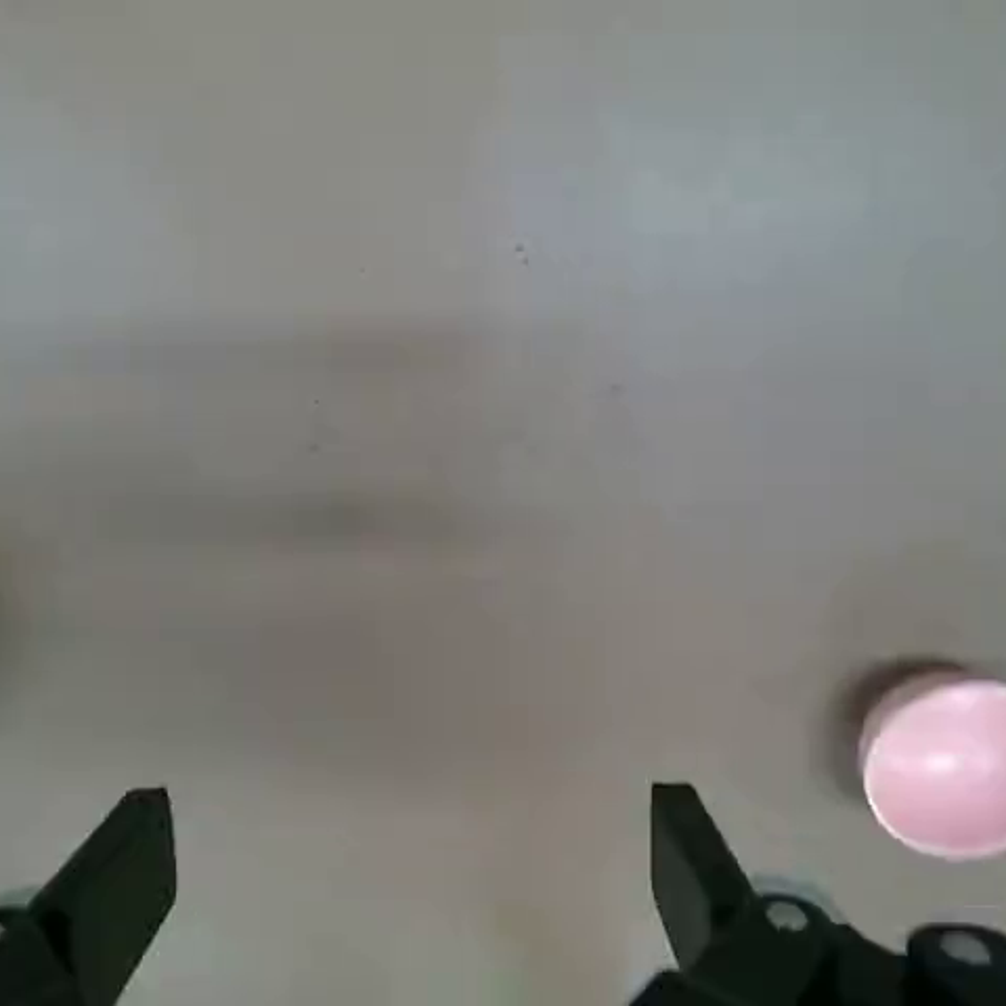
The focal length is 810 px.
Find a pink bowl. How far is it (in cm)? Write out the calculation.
Location: (969, 768)
Endpoints: (942, 858), (987, 679)
Apparent span = √((987 − 942)² + (858 − 679)²) = 185 px
True span ≈ 11.5 cm
Distance = focal length × true span / apparent span = 810 × 11.5 / 185 = 50.4 cm
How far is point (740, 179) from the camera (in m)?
0.450
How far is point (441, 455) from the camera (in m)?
0.511
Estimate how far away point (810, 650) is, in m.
0.519
